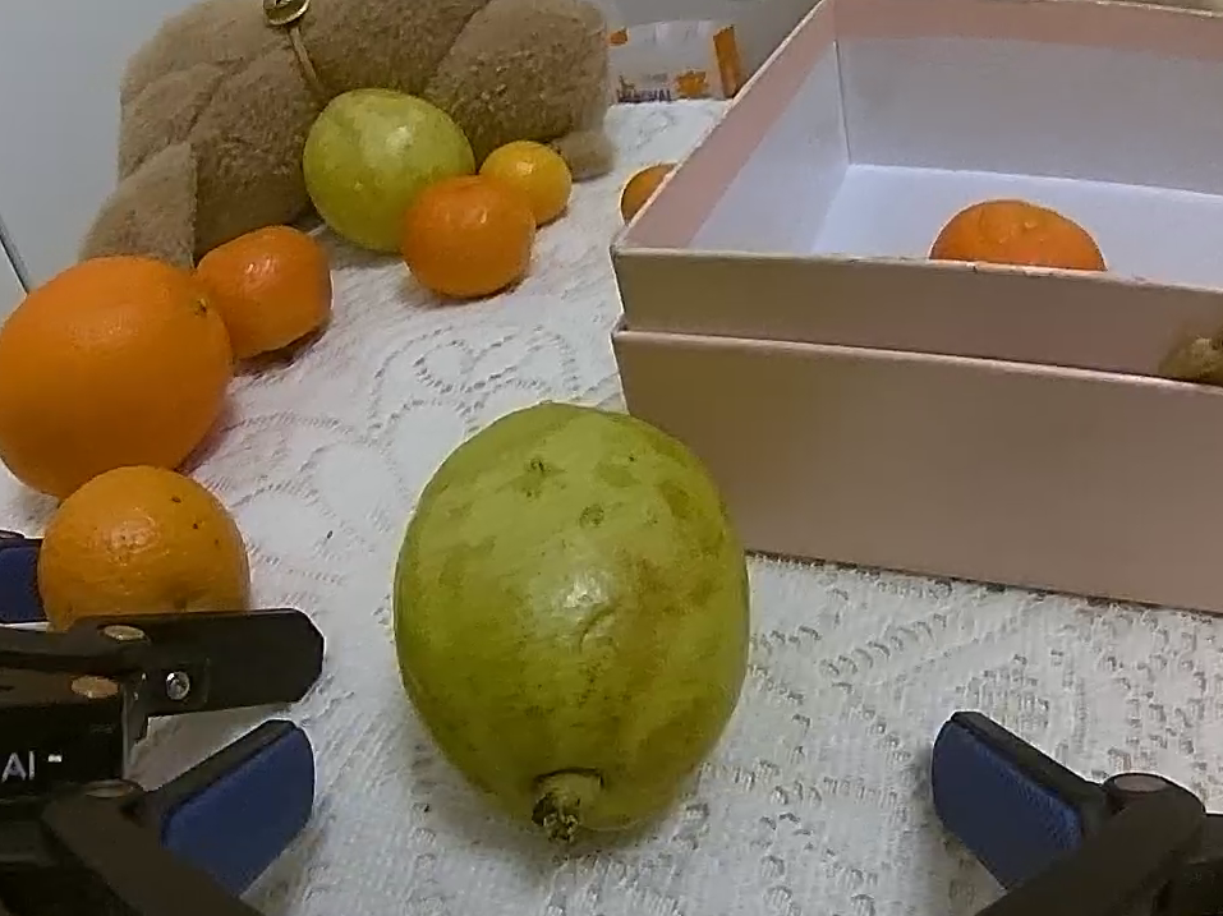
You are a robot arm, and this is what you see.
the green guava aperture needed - 5.5 cm
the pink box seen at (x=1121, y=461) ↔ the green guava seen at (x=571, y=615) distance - 9.4 cm
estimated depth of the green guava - 12.4 cm
